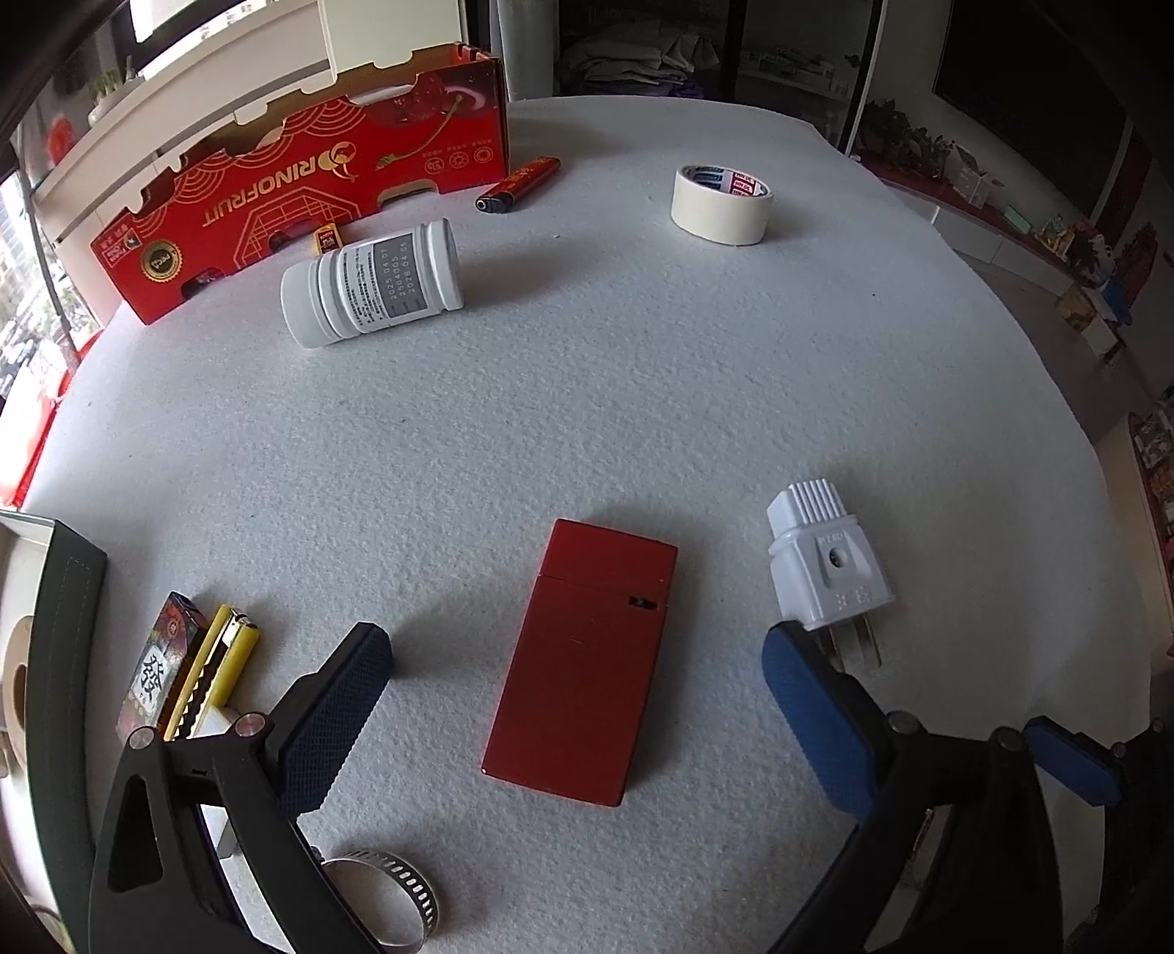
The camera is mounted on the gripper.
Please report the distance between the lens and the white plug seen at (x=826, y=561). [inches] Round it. Roughly 4 in.
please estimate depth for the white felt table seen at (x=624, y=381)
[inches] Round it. Roughly 6 in.
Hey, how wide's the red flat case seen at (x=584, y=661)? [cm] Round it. Roughly 3 cm.
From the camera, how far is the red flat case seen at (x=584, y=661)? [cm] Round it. Roughly 10 cm.
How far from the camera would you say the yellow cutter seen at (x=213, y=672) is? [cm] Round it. Roughly 10 cm.
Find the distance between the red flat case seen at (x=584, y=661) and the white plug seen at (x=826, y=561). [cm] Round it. Roughly 7 cm.
